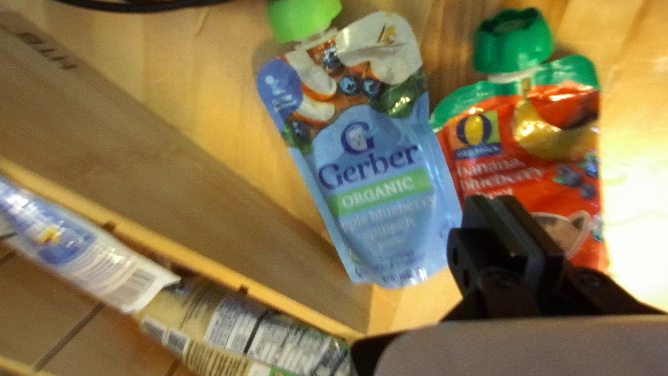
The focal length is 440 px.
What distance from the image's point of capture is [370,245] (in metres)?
0.227

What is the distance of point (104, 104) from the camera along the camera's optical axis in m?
0.222

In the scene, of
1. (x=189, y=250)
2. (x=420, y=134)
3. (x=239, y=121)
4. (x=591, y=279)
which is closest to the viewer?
(x=591, y=279)

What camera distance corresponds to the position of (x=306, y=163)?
22.5 cm

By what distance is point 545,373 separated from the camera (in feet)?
0.237

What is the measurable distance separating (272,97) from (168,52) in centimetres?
6.4

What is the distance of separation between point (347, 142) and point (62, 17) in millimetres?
168

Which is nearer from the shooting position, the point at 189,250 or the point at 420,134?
the point at 189,250

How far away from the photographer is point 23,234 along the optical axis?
0.186 meters

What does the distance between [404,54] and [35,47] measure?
0.189 metres

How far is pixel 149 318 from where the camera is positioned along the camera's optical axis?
229 millimetres

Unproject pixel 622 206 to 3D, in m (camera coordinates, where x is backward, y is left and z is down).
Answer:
(-0.228, -0.147, 0.010)

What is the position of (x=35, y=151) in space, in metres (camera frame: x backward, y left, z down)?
(-0.169, 0.119, -0.015)

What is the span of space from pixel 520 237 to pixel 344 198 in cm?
10.6

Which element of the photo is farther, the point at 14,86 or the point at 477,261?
the point at 14,86

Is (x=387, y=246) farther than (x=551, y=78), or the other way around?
(x=387, y=246)

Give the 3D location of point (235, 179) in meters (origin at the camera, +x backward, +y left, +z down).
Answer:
(-0.247, 0.056, -0.005)

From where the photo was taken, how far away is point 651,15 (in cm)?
19.3

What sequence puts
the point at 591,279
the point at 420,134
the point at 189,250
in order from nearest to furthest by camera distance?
the point at 591,279 → the point at 189,250 → the point at 420,134

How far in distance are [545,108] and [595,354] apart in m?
0.151

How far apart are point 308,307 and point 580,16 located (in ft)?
0.587

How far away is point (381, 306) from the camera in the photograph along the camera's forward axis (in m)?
0.275

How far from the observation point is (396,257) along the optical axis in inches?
8.89
